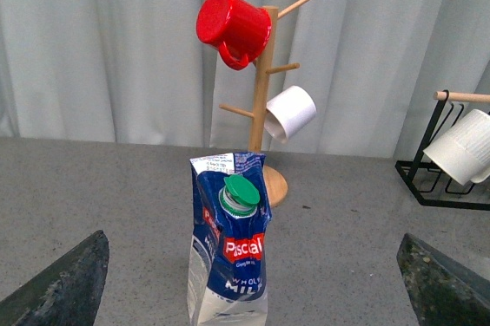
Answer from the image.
**Question:** How far away along the pointing direction is the red mug at (235, 27) from the gripper fingertips?
**Answer:** 14.2 inches

**Question:** Does the ray from the fingers go within 0.4 inches of the red mug at (235, 27)? (Y/N)
**Answer:** N

